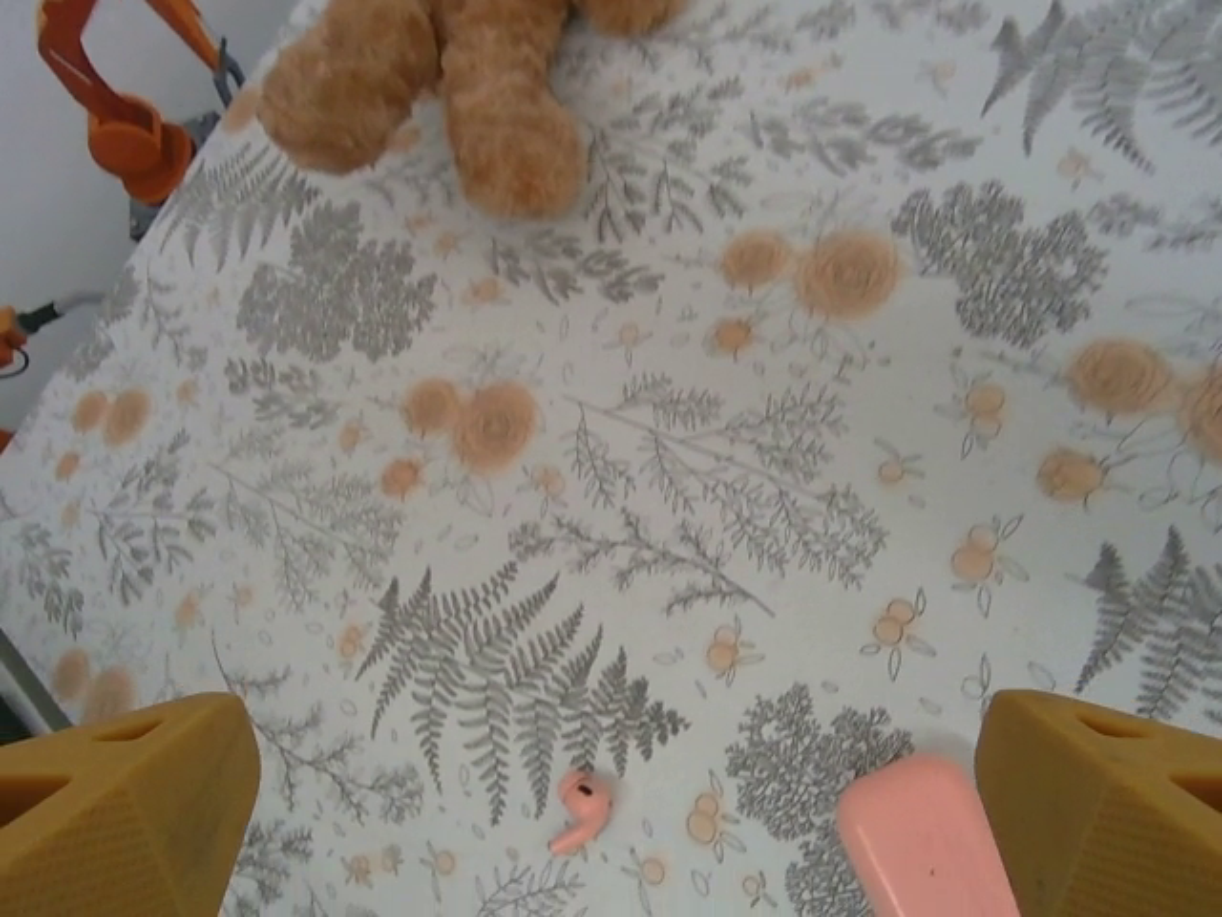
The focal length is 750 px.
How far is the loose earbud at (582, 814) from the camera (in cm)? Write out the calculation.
Real size ≈ 2.9 cm
Edges: (576, 850), (589, 775)
Size in the image = √((589 - 576)² + (850 - 775)²) = 76 px
Depth = focal length × real size / size in the image = 750 × 2.9 / 76 = 28.6 cm
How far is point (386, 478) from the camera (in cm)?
37.8
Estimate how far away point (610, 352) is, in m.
0.349
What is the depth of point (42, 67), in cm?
52.5
